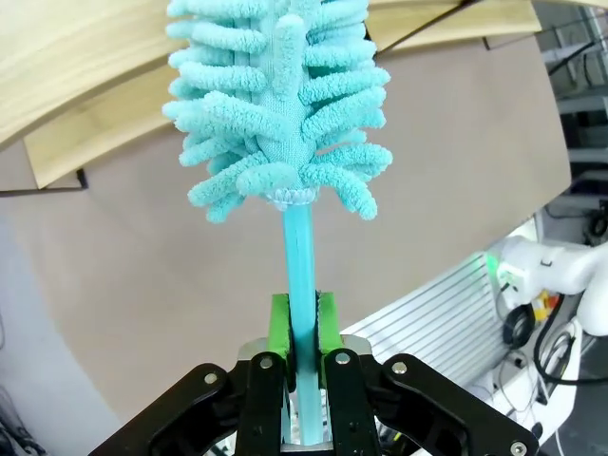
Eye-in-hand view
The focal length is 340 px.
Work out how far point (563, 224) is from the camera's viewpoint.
around 2053 millimeters
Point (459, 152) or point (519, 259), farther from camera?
point (519, 259)
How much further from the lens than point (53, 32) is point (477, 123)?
around 492 millimeters
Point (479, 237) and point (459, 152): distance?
around 183 millimeters
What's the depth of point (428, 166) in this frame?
around 597 millimeters
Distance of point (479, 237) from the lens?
around 658 millimeters
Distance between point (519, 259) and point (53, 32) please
around 981 millimeters
